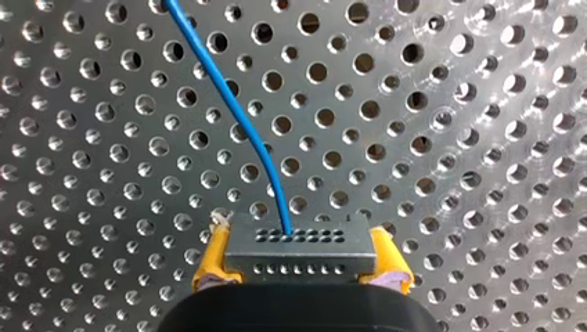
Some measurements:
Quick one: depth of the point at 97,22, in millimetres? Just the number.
181

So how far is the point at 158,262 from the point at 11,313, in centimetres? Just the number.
9.9

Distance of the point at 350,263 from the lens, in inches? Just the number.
4.8

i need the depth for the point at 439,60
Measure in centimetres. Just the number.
17.5

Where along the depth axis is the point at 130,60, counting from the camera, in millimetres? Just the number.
189

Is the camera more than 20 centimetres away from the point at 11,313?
Yep.

